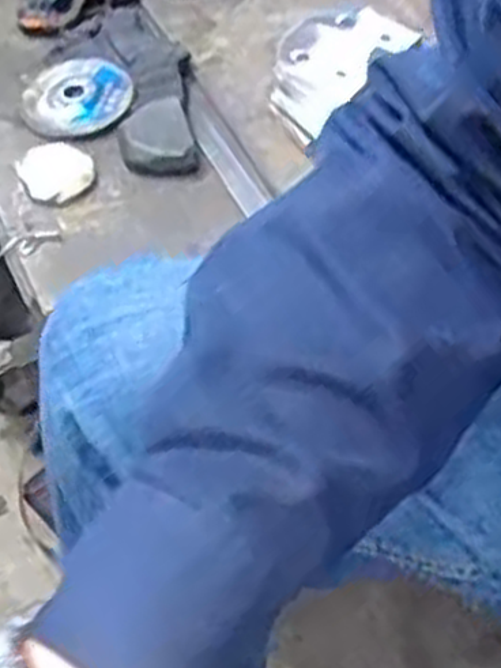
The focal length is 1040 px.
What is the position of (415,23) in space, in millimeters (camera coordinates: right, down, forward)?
(133, -252, 871)

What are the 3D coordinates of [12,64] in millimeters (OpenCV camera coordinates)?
(-188, -213, 817)

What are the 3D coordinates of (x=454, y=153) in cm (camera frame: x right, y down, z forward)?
(6.8, -6.1, 36.3)

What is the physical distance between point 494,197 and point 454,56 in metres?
0.050

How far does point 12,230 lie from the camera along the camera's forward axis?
703 millimetres

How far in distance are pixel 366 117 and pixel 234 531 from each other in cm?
16.5

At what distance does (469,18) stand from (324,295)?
10.6 centimetres

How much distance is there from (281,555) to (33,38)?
628 millimetres

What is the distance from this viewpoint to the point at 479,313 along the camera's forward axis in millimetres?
379

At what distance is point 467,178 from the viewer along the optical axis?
1.201 feet

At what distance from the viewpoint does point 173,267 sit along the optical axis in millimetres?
459

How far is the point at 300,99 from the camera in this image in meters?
0.777

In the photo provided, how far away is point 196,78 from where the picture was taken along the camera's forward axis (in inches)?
31.73

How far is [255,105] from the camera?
77.9cm

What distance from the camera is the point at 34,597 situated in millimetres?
1224

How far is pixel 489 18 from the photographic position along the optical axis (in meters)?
0.357
